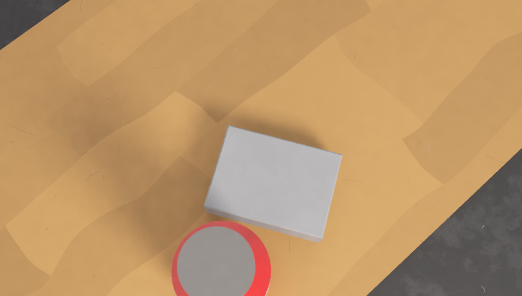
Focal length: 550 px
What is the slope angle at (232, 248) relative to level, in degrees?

around 0 degrees

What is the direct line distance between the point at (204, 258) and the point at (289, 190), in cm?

around 9.1 cm

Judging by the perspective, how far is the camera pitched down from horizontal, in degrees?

around 73 degrees

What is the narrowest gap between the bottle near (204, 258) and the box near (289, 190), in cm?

around 1.0 cm

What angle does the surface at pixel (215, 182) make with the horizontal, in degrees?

around 1 degree

